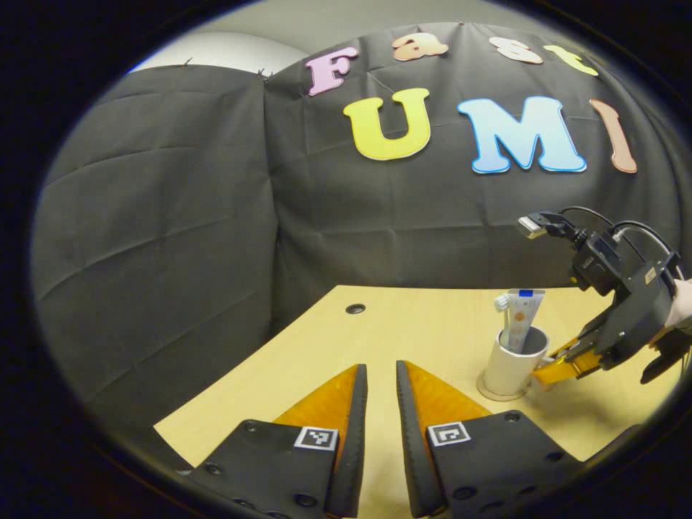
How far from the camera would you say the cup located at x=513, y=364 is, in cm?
23.3 cm
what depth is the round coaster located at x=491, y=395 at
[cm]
26.7 cm
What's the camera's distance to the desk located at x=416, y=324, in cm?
57.8 cm
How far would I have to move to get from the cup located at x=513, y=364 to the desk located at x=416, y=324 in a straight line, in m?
0.349 m
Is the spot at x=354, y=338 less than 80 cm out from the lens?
Yes
